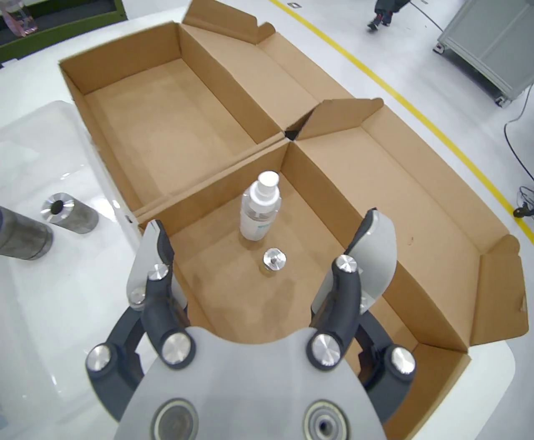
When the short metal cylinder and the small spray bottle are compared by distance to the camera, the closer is the small spray bottle.
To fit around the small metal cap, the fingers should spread 3.0 centimeters.
